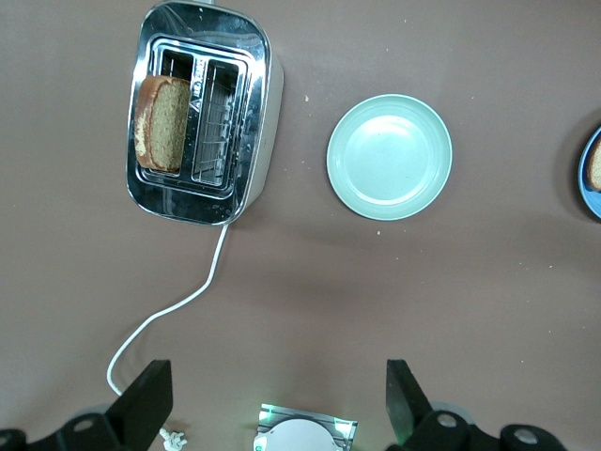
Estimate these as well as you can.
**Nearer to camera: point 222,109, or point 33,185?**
point 222,109

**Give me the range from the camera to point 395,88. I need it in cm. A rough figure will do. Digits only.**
58

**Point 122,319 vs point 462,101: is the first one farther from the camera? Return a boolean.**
True

